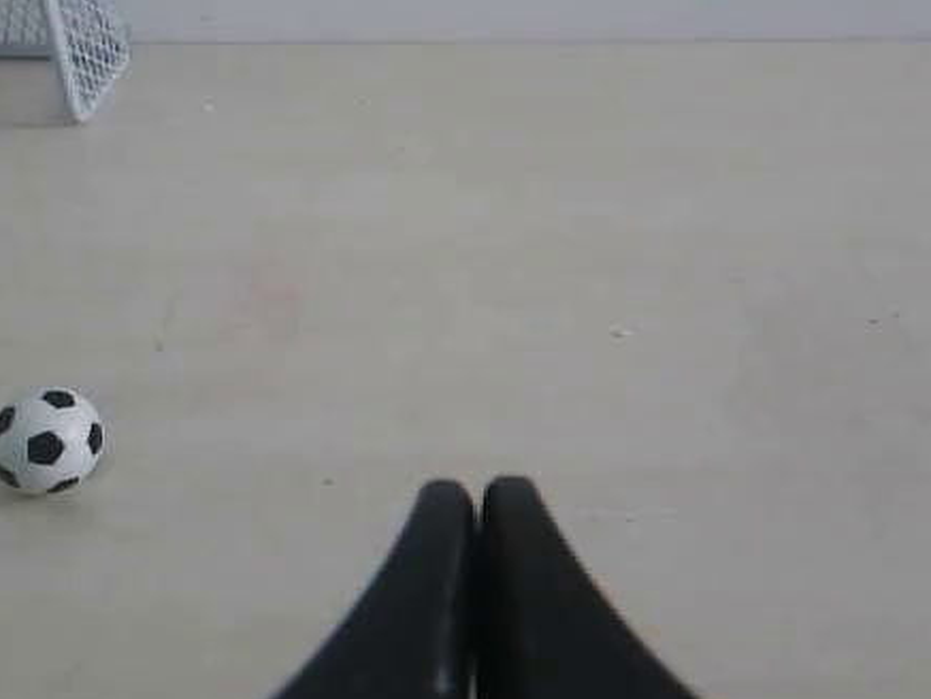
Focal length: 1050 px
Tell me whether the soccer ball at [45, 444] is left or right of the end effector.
Left.
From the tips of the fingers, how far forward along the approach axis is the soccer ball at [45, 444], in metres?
About 0.198m.
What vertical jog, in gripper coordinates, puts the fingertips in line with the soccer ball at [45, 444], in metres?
Down 0.096m.
